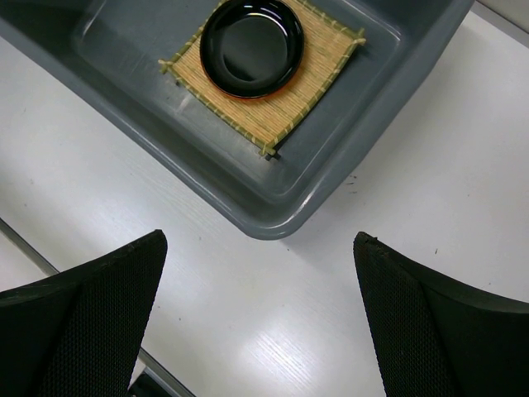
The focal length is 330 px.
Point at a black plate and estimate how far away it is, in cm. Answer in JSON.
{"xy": [252, 41], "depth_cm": 47.5}
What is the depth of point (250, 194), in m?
0.450
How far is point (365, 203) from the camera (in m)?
0.470
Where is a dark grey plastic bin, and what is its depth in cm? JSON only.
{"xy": [102, 45], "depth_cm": 52.0}
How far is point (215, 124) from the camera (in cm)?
49.0
